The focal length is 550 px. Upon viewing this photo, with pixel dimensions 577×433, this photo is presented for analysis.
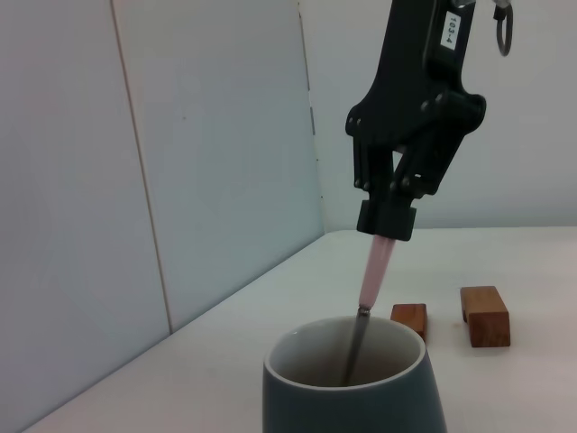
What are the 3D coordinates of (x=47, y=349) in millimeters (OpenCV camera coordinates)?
(-183, 102, 431)

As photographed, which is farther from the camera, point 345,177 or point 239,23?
point 345,177

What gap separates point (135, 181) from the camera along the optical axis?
517 millimetres

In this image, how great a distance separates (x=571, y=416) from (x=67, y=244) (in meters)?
0.38

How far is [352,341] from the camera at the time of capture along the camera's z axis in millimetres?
291

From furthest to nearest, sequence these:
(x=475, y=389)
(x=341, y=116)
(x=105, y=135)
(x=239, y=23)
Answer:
(x=341, y=116) → (x=239, y=23) → (x=105, y=135) → (x=475, y=389)

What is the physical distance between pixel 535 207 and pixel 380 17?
34.2cm

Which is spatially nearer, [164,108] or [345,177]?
[164,108]

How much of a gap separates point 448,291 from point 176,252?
0.918ft

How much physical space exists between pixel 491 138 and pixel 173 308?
492 millimetres

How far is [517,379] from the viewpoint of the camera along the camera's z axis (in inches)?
14.97

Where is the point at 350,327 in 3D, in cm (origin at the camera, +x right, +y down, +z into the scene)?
(3.6, 5.8, 29.4)

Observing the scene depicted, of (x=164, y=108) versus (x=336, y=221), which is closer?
(x=164, y=108)

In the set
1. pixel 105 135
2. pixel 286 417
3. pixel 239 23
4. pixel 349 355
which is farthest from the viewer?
pixel 239 23

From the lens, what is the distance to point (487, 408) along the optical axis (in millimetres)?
353

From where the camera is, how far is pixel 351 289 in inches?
24.01

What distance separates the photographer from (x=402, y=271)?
2.100ft

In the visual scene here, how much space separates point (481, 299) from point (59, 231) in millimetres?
345

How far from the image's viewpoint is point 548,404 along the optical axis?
34.7 cm

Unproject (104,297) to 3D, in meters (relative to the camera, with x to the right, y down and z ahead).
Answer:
(-0.155, 0.069, 0.482)

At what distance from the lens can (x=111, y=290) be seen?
489 millimetres

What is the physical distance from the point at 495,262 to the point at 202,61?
1.303 feet

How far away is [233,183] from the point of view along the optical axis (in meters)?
0.66
